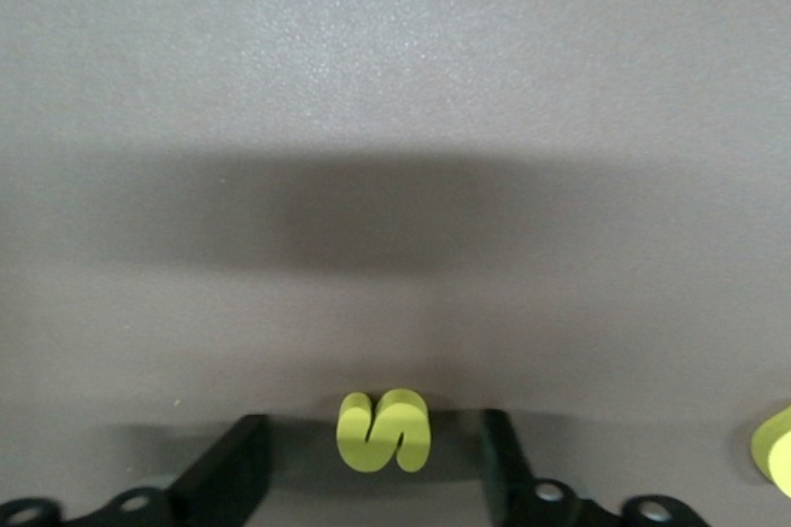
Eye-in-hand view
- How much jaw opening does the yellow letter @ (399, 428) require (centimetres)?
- Approximately 2.4 cm
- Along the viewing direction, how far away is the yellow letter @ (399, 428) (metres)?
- Approximately 0.141 m
